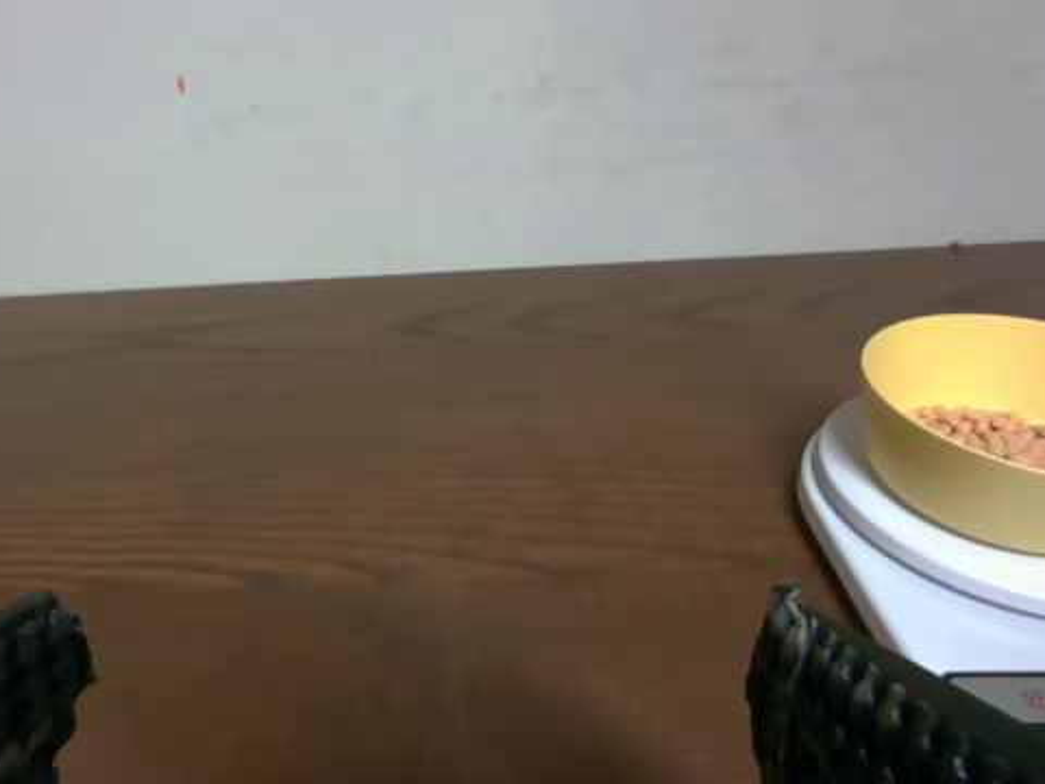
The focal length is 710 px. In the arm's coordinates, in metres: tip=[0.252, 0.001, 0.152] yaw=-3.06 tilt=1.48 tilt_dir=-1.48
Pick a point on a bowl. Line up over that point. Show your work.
Bowl: at (1004, 438)
Where the gripper would land: below the image
Offset right in the image ≈ 0.234 m
Offset up in the image ≈ 0.177 m
Image right, in the arm's axes = (cos(yaw), sin(yaw)) = (cos(-3.06), sin(-3.06)) = (-0.997, -0.082)
Image up, in the arm's axes = (-sin(yaw), cos(yaw)) = (0.082, -0.997)
Move = offset right * image right + offset up * image up = 0.234 * (-0.997, -0.082) + 0.177 * (0.082, -0.997) = (-0.219, -0.196) m
Goal = tip + move = (0.252, 0.001) + (-0.219, -0.196) = (0.033, -0.195) m
Length of the move = sqrt((-0.219)^2 + (-0.196)^2) = 0.294 m
Lined up to begin with (within 0.02 m)? 0.294 >= 0.02, so no
